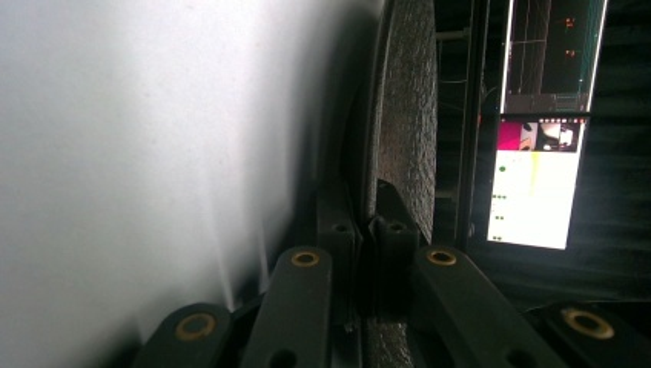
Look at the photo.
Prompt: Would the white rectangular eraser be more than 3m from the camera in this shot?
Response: Can't see any white rectangular eraser

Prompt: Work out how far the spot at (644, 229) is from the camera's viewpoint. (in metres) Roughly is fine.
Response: 1.7

